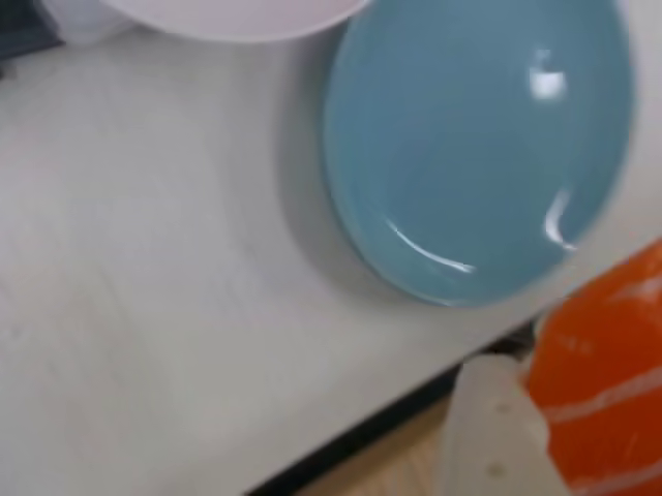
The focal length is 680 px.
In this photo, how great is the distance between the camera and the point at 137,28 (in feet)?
0.876

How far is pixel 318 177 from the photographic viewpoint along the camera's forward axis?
0.328 m

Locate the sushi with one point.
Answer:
(604, 382)

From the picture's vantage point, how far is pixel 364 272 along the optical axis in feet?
1.171

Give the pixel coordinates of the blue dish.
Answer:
(476, 144)
